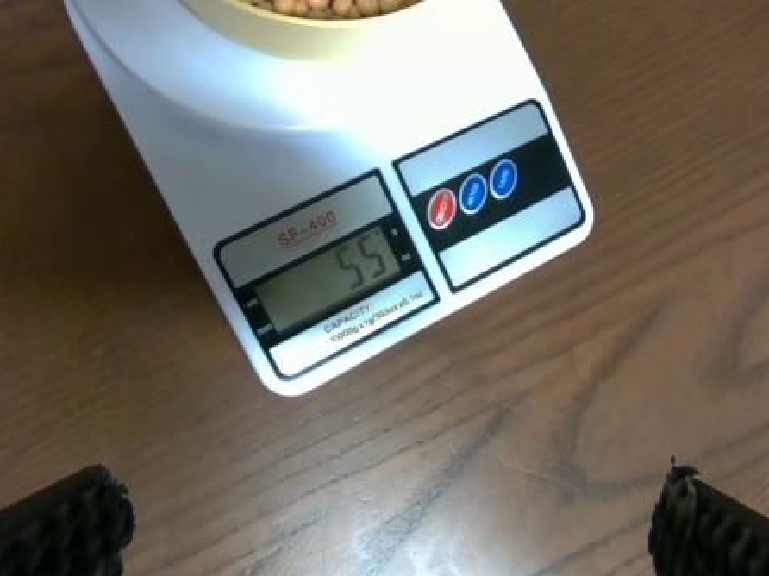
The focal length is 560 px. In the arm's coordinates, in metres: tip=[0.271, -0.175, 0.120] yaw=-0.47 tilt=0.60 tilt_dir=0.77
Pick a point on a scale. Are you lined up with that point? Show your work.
Scale: at (366, 175)
Where the gripper would land, going straight down: (324, 431)
Offset right in the image ≈ 0.011 m
Offset up in the image ≈ 0.095 m
Image right, in the arm's axes = (cos(yaw), sin(yaw)) = (cos(-0.47), sin(-0.47)) = (0.892, -0.453)
Image up, in the arm's axes = (-sin(yaw), cos(yaw)) = (0.453, 0.892)
Move = offset right · image right + offset up · image up = 0.011 · (0.892, -0.453) + 0.095 · (0.453, 0.892) = (0.053, 0.080) m
Goal = tip + move = (0.271, -0.175) + (0.053, 0.080) = (0.324, -0.095) m
Distance to move = √(0.053² + 0.080²) = 0.096 m
Lined up (within 0.02 m)? 0.096 ≥ 0.02, so no
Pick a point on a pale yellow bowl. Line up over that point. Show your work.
Pale yellow bowl: at (288, 37)
Where the gripper would land, going straight down: (324, 431)
Offset right in the image ≈ -0.020 m
Offset up in the image ≈ 0.114 m
Image right, in the arm's axes = (cos(yaw), sin(yaw)) = (cos(-0.47), sin(-0.47)) = (0.892, -0.453)
Image up, in the arm's axes = (-sin(yaw), cos(yaw)) = (0.453, 0.892)
Move = offset right · image right + offset up · image up = -0.020 · (0.892, -0.453) + 0.114 · (0.453, 0.892) = (0.034, 0.111) m
Goal = tip + move = (0.271, -0.175) + (0.034, 0.111) = (0.305, -0.064) m
Distance to move = √(0.034² + 0.111²) = 0.116 m
Lined up before the move (within 0.02 m)? 0.116 ≥ 0.02, so no
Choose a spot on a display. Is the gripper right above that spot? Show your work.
Display: at (300, 294)
Where the gripper would land, going straight down: (324, 431)
Offset right in the image ≈ -0.012 m
Offset up in the image ≈ 0.051 m
Image right, in the arm's axes = (cos(yaw), sin(yaw)) = (cos(-0.47), sin(-0.47)) = (0.892, -0.453)
Image up, in the arm's axes = (-sin(yaw), cos(yaw)) = (0.453, 0.892)
Move = offset right · image right + offset up · image up = -0.012 · (0.892, -0.453) + 0.051 · (0.453, 0.892) = (0.012, 0.051) m
Goal = tip + move = (0.271, -0.175) + (0.012, 0.051) = (0.283, -0.124) m
Distance to move = √(0.012² + 0.051²) = 0.052 m
Lined up (within 0.02 m)? 0.052 ≥ 0.02, so no
